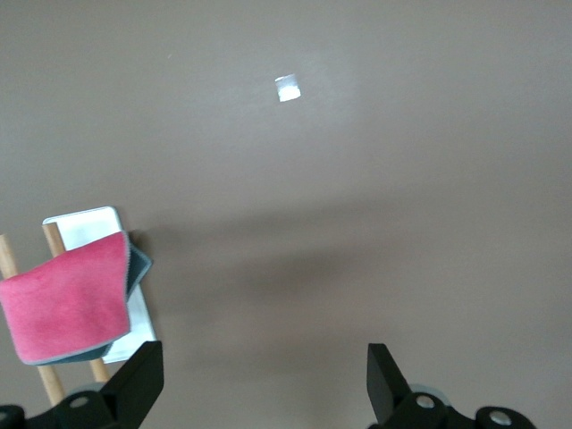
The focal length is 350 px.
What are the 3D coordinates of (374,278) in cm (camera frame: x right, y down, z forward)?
(13.0, 9.1, 52.3)

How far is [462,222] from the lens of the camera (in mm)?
506

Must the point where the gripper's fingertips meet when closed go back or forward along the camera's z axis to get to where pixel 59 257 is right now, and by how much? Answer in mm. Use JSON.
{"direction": "forward", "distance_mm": 234}

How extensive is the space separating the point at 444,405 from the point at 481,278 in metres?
0.493

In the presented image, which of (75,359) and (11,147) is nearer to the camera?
(75,359)

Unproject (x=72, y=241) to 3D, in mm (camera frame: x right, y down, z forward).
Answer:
(-314, 34, 500)

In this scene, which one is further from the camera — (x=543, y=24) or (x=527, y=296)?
(x=527, y=296)

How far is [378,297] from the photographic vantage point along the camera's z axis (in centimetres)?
52.9

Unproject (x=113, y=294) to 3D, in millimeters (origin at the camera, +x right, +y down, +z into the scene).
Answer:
(-225, 98, 443)

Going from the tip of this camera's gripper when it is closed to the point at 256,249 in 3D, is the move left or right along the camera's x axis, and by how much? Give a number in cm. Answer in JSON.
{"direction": "left", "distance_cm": 3.8}

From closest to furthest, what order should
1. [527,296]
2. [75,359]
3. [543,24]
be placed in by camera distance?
[75,359]
[543,24]
[527,296]

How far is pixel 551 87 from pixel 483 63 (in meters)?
0.102

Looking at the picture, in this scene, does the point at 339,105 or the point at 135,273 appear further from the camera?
the point at 135,273

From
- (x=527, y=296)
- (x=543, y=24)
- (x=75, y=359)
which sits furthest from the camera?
(x=527, y=296)

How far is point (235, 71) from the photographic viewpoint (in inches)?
18.09

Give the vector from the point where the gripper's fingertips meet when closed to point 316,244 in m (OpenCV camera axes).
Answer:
(0.052, -0.024, 0.346)

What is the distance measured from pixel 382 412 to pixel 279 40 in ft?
1.473

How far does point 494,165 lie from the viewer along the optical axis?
19.29 inches

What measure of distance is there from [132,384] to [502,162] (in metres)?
0.533

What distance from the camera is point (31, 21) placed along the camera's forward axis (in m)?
0.443

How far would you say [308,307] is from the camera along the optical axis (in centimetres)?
53.1

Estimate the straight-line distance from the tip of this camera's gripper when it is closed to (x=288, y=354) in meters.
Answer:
0.413

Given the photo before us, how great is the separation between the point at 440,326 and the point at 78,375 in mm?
583

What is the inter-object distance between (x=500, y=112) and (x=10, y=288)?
645 millimetres

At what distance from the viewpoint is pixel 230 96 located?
0.466 metres

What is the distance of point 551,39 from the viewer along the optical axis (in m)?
0.457

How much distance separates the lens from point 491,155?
19.18 inches
